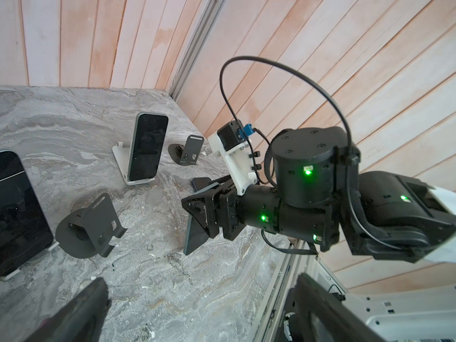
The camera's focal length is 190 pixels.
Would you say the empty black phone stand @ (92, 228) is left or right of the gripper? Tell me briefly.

For the empty black phone stand, it's left.

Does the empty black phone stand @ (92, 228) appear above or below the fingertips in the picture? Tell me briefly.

In the picture, the empty black phone stand @ (92, 228) is above the fingertips.

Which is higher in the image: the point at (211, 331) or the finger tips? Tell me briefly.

The finger tips are higher in the image.

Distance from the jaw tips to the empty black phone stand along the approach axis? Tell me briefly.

About 16.5 cm along the axis.

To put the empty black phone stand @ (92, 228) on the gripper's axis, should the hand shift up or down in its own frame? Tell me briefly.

It's down in the gripper's frame.

